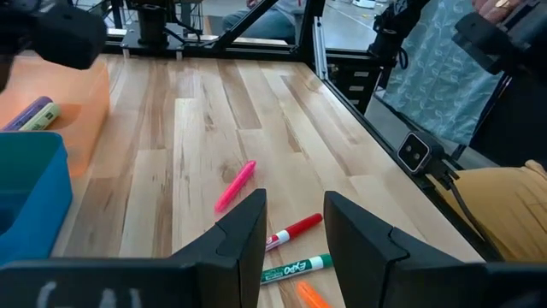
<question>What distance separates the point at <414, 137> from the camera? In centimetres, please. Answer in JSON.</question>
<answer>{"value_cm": 38.1}</answer>
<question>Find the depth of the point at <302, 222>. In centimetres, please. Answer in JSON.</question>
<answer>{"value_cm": 28.9}</answer>
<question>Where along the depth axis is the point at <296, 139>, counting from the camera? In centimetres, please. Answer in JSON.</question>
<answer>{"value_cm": 43.1}</answer>
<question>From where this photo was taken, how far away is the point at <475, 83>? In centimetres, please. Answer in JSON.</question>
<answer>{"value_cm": 201.7}</answer>
